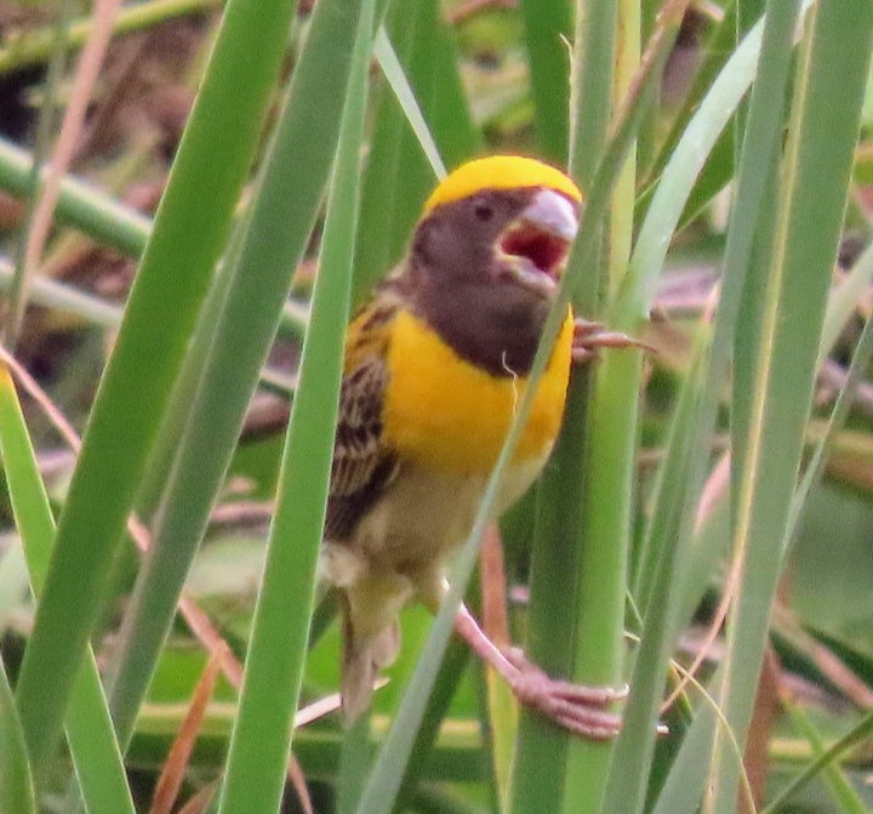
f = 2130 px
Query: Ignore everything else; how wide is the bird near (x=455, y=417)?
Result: To fit around the bird near (x=455, y=417), the fingers should spread 4.7 cm.
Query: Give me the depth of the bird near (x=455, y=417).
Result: The distance between the lens and the bird near (x=455, y=417) is 45.0 cm.
